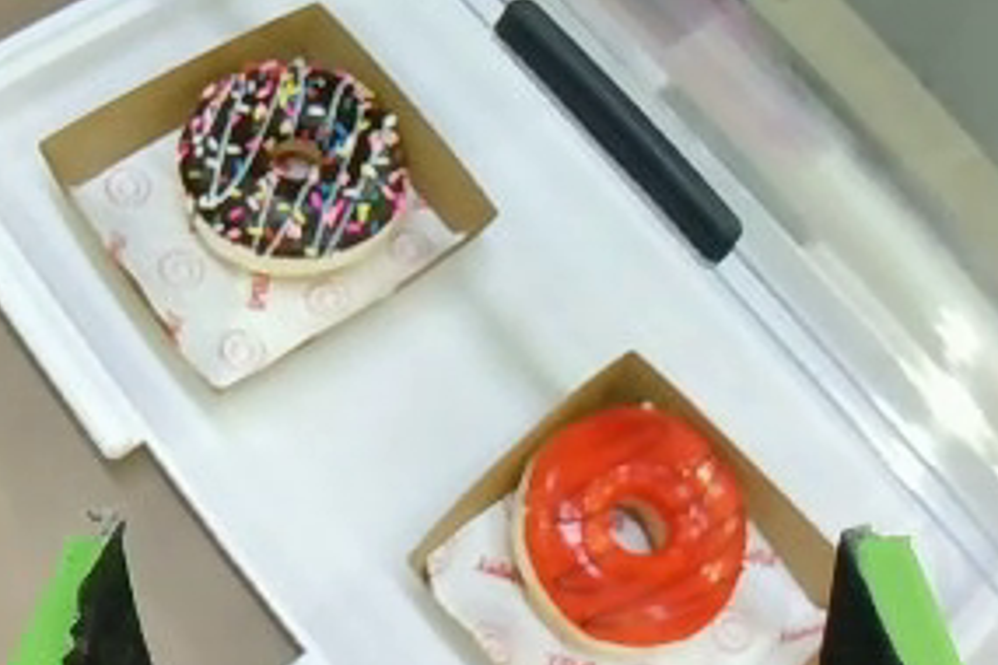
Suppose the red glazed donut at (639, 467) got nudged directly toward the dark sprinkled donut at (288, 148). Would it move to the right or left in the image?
left
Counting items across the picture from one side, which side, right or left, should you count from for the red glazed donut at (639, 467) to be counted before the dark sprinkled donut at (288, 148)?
right
